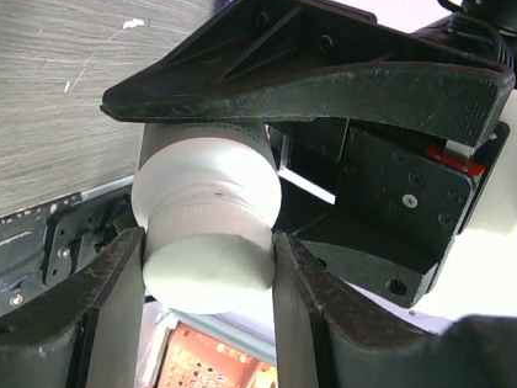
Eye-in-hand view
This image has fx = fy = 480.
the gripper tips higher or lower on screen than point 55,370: Higher.
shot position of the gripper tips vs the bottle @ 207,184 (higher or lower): Lower.
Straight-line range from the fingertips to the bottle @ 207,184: 2 centimeters.
